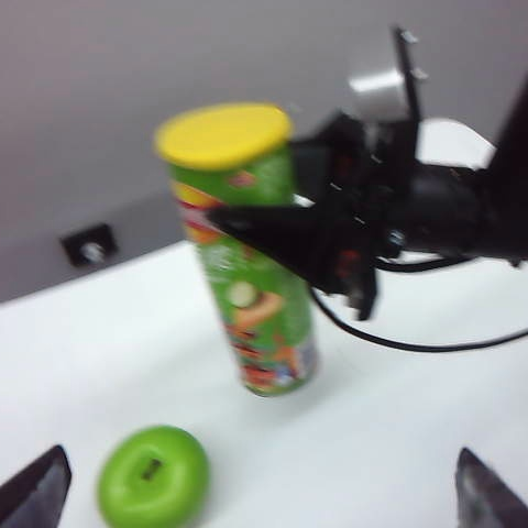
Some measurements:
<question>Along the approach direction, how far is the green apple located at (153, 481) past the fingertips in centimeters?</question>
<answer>16.7</answer>
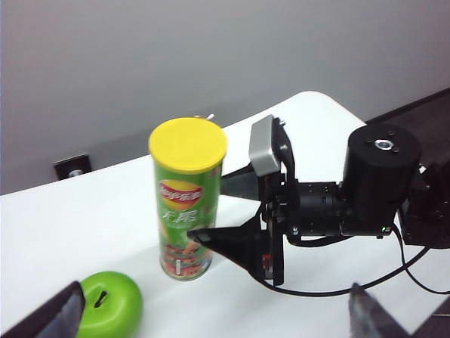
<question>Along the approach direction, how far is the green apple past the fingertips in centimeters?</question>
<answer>15.7</answer>
